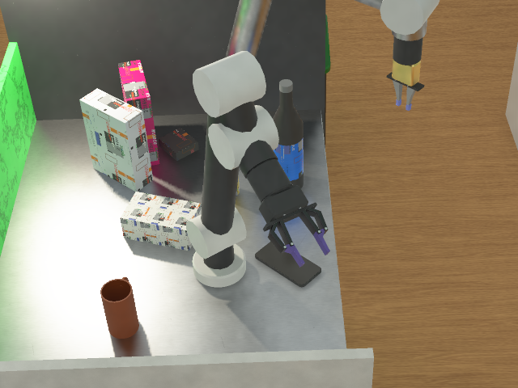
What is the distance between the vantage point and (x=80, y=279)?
6.891ft

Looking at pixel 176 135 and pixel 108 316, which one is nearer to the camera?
pixel 108 316

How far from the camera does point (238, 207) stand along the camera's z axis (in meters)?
2.26

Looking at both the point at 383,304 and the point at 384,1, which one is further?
the point at 383,304

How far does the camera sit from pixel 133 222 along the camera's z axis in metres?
2.15

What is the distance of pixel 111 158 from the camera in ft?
7.54

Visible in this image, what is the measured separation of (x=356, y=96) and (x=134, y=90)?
1.96 meters

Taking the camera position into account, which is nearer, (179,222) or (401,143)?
(179,222)

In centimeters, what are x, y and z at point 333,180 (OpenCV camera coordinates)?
(29.3, -5.2, 367.5)

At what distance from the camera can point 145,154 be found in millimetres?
2276

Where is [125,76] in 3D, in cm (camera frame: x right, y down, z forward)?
(-32.8, -29.0, 231.4)

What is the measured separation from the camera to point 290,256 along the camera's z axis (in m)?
2.12

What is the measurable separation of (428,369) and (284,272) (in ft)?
3.58

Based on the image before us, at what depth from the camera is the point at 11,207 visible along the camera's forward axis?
227.3 centimetres

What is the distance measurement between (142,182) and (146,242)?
0.20 m

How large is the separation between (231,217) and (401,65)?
0.50 meters

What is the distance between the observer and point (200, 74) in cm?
163.6
